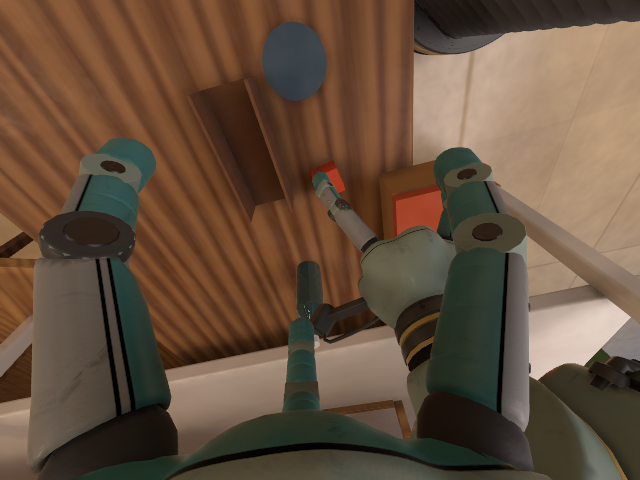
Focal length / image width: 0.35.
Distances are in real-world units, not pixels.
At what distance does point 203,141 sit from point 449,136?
1.196 metres

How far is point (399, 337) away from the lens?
170 millimetres

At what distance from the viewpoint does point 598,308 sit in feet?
2.122

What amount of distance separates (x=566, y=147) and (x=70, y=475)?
191.7 cm

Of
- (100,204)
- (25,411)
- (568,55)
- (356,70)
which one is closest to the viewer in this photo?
(100,204)

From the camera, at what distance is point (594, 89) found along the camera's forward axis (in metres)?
1.131

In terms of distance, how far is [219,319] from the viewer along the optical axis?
0.762 m

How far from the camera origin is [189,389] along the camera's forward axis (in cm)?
74.1

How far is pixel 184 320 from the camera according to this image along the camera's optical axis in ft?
2.464

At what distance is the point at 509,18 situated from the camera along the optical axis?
0.511 metres

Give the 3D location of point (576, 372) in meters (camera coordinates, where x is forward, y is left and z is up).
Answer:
(0.128, -0.135, -0.070)

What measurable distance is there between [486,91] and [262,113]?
3.937ft

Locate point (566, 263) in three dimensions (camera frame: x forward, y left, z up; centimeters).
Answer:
(71.2, -72.2, -6.9)

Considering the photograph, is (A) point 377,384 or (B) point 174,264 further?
(A) point 377,384

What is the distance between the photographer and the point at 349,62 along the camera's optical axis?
0.390 m

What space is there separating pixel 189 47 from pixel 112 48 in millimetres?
110

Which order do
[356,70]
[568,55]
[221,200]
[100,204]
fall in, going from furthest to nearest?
[568,55], [221,200], [356,70], [100,204]

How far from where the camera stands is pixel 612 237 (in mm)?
1736

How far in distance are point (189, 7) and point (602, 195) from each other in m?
2.254

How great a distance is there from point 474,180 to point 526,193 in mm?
1816

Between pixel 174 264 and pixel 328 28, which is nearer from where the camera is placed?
pixel 328 28

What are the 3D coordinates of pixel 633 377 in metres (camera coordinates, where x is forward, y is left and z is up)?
(0.111, -0.143, -0.063)

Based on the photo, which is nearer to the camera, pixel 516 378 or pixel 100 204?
pixel 516 378
